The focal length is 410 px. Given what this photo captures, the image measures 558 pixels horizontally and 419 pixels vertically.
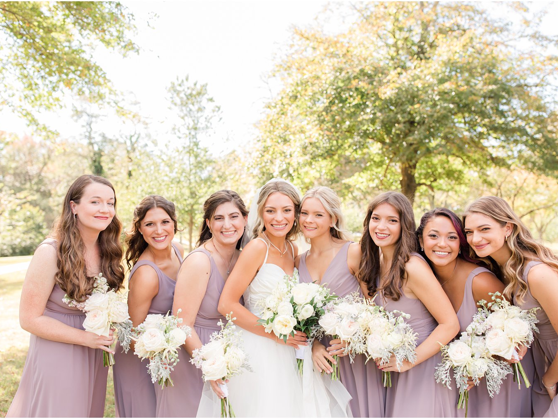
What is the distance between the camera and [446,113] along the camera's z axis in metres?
13.9

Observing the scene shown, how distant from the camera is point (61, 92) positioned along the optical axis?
12.0 m

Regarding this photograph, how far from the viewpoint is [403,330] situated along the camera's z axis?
12.6ft

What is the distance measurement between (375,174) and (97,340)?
15.3 m

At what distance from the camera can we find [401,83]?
14.2 meters

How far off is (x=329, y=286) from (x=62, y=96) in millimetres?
11154

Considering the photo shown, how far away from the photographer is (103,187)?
416 cm

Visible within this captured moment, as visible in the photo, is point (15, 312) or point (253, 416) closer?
point (253, 416)

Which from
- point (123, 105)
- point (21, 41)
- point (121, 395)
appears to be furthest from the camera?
point (123, 105)

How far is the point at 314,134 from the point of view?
1589 cm

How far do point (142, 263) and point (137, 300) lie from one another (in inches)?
15.4

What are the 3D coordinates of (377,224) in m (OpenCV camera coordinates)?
(1.02, 0.15, 4.27)

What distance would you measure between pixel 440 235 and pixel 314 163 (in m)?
12.3

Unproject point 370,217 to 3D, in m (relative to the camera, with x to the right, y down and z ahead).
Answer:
(0.99, 0.08, 4.45)

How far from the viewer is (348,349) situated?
3.82m

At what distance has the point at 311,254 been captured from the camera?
4.79 meters

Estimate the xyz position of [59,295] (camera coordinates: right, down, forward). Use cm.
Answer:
(-210, 82, 397)

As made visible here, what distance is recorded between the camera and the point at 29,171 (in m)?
41.7

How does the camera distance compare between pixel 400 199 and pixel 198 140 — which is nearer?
pixel 400 199

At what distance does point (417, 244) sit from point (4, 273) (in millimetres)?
25037

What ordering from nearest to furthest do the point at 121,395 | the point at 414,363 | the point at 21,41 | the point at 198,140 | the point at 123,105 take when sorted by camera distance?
the point at 414,363
the point at 121,395
the point at 21,41
the point at 123,105
the point at 198,140

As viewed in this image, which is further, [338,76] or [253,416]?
[338,76]

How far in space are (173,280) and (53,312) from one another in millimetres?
1203
